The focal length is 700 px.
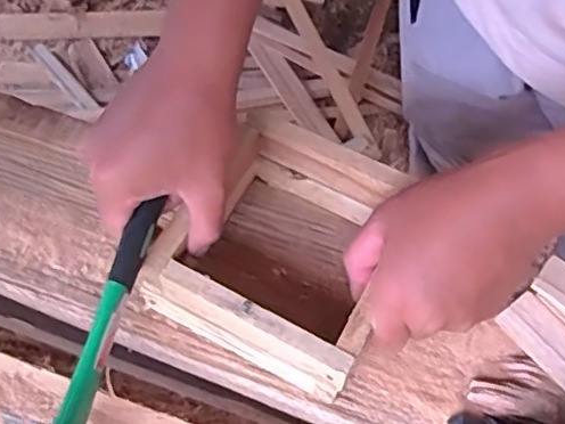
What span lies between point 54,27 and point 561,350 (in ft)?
4.288

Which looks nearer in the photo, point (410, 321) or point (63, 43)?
point (410, 321)

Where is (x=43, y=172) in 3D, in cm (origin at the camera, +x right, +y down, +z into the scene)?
(-19.4, -3.2, 56.3)

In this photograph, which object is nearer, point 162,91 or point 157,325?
point 162,91

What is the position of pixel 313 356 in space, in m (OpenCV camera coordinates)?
(0.019, 0.089, 0.429)

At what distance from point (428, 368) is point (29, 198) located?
0.333 meters

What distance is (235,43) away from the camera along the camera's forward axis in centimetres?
42.0

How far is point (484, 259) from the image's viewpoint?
0.409m

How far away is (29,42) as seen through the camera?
1.457 metres

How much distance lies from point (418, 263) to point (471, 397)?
0.114 meters

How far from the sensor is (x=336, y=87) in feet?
4.572

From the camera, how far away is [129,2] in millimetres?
1537

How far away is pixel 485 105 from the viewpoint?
63.6 cm

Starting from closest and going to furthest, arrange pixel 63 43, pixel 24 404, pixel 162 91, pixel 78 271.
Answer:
pixel 162 91
pixel 24 404
pixel 78 271
pixel 63 43

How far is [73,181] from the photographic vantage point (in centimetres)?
56.0

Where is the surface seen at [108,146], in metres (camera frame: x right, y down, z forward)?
(-0.106, -0.040, 0.423)

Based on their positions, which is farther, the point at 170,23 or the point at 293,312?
the point at 293,312

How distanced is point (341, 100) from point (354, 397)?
98.0 centimetres

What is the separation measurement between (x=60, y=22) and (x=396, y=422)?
128.1 centimetres

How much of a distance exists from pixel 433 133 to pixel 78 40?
0.998 meters

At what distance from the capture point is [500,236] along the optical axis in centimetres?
40.6

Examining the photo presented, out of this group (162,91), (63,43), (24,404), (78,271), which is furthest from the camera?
(63,43)

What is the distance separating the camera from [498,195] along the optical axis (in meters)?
0.405
